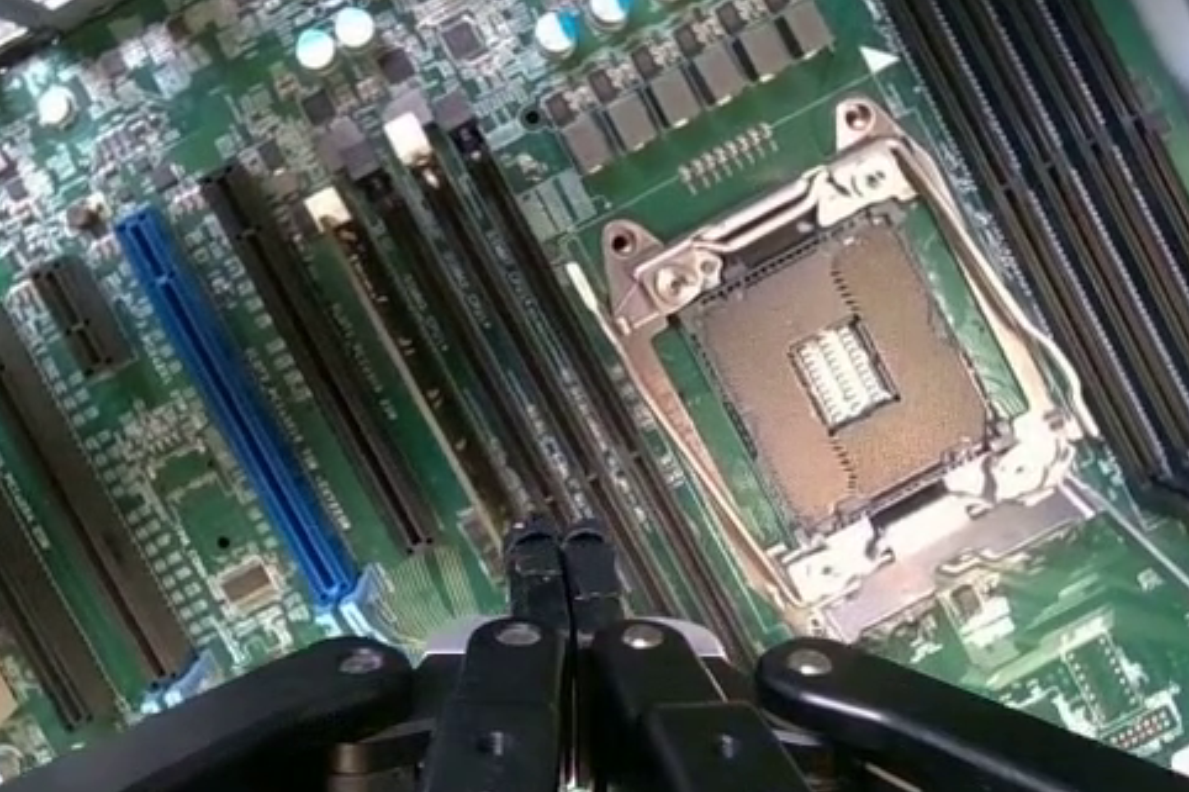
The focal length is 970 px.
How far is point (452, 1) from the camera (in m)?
0.207
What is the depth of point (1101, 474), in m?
0.208
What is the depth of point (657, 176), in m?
0.207
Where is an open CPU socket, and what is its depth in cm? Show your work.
Position in the image: (847, 386)
Endpoints: (756, 200), (962, 571)
Size in the image = sqrt((962 - 756)^2 + (571 - 200)^2) = 424 px
Actual size ≈ 9.0 cm
Distance = focal length * actual size / size in the image = 970 * 9.0 / 424 = 20.6 cm
